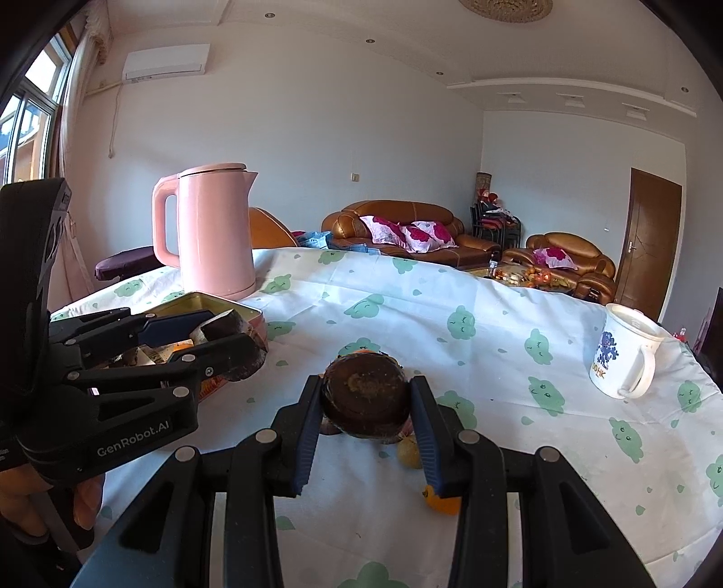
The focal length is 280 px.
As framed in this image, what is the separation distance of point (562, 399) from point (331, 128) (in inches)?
118.95

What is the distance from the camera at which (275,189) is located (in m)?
2.366

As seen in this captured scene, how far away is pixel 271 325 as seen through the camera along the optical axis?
0.352 m

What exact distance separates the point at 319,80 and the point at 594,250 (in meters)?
3.807

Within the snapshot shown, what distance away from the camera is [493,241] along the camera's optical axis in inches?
141.32

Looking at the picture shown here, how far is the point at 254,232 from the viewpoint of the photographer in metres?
1.306

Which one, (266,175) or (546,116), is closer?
(266,175)

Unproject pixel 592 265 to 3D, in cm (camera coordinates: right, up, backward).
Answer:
(280.6, 57.1, -253.3)

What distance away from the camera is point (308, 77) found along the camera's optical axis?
6.656 feet

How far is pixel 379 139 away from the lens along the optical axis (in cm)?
279.6

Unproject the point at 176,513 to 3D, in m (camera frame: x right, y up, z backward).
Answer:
(-0.044, -0.047, -0.040)

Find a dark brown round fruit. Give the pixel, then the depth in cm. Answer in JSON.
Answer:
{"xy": [365, 396], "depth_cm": 10.7}

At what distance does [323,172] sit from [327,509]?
114.94 inches

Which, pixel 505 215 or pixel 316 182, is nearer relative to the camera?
pixel 316 182

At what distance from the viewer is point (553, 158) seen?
2943 millimetres

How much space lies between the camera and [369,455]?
18.5cm

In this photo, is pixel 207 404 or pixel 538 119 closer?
pixel 207 404

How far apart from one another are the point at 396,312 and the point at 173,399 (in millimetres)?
346
